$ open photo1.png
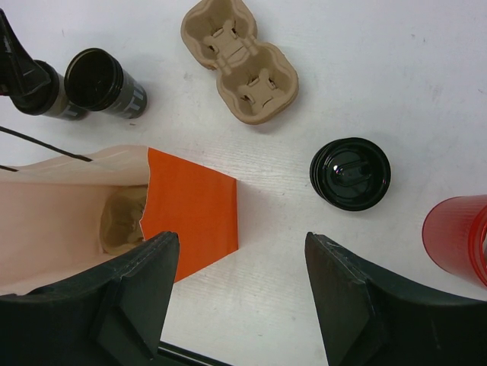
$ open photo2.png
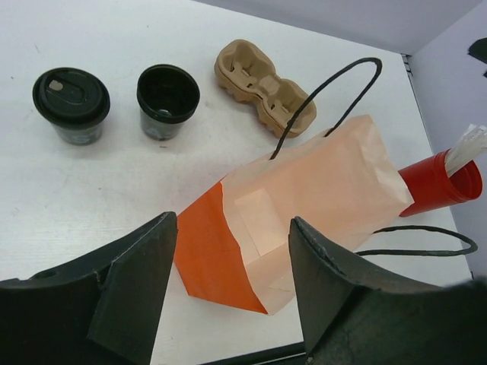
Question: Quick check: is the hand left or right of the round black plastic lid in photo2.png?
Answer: Right

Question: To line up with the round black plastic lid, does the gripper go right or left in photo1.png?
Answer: Right

